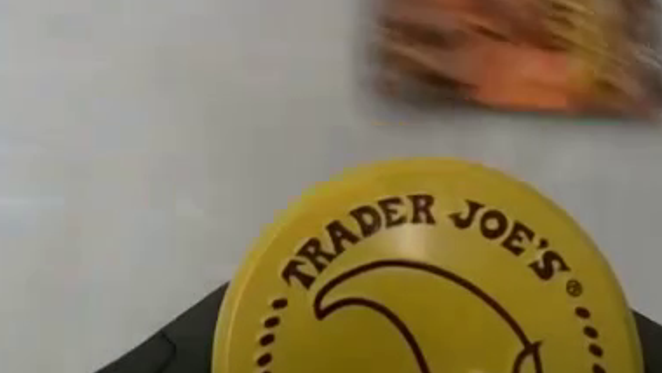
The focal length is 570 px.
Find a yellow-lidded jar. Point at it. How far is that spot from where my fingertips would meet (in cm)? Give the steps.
Where the fingertips would meet: at (399, 291), depth ≈ 11.0 cm
Yellow-lidded jar: at (429, 332), depth ≈ 6.6 cm
Forward = object depth − fingertip depth = 6.6 − 11.0 = -4.4 cm
Right of the fingertips ≈ 0.0 cm
Down from the fingertips ≈ -0.3 cm
Straight-line distance = √(forward² + right² + down²) = √((-4.4)² + 0.0² + (-0.3)²) = 4.4 cm
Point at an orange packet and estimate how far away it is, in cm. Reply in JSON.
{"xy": [518, 28], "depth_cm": 24.0}
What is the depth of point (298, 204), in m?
0.071
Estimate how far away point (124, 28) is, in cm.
26.2
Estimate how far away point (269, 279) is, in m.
0.068
